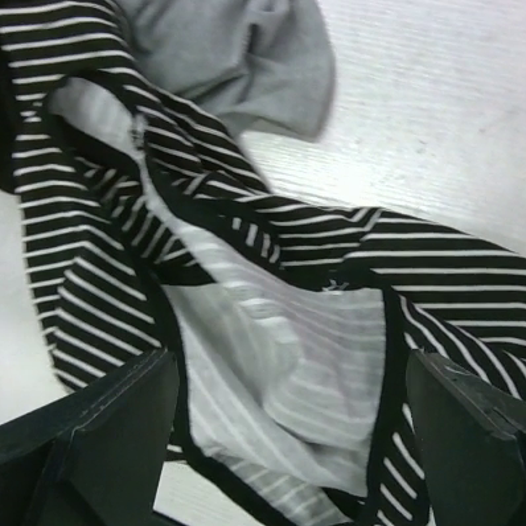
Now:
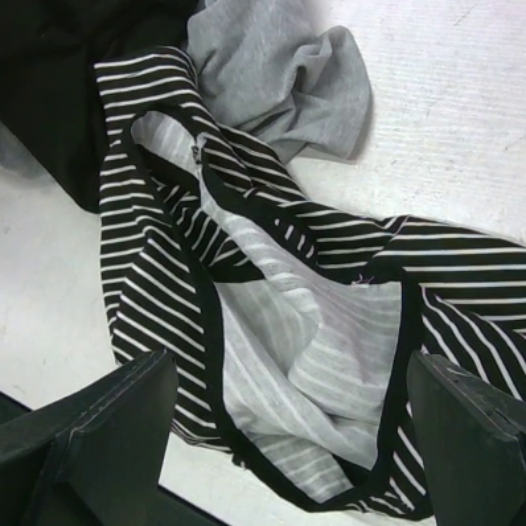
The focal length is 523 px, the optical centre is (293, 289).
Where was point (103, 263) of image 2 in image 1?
[30, 263]
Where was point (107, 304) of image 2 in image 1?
[41, 311]
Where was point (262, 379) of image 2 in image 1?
[235, 414]
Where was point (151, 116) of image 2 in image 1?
[73, 84]
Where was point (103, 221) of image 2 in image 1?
[25, 212]
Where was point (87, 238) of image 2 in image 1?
[3, 219]
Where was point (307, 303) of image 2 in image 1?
[284, 334]
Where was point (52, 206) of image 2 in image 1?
out of view
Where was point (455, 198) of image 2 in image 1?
[427, 185]
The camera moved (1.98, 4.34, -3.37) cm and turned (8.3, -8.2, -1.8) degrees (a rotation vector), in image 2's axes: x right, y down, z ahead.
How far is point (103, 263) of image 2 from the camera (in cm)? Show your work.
In image 1: (30, 263)
Lens distortion: small
With the camera's turn undone = (30, 263) rotated by (-8.3, 8.2, 1.8) degrees = (117, 332)
Shift in y = 332 - 263 = 69 px
Pixels from centre = 332 - 289 = 43 px
Depth = (focal length · move down - pixels from centre · move ahead) / shift = (523 · 4.34 - 43 · (-3.37)) / 69 = (2269.82 - (-144.91)) / 69 = 2414.73 / 69 = 35.0 cm
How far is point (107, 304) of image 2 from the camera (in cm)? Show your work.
In image 1: (41, 311)
Lens distortion: small
With the camera's turn undone = (41, 311) rotated by (-8.3, 8.2, 1.8) degrees = (123, 378)
Shift in y = 378 - 304 = 74 px
Pixels from centre = 378 - 289 = 89 px
Depth = (focal length · move down - pixels from centre · move ahead) / shift = (523 · 4.34 - 89 · (-3.37)) / 74 = (2269.82 - (-299.93)) / 74 = 2569.75 / 74 = 34.7 cm
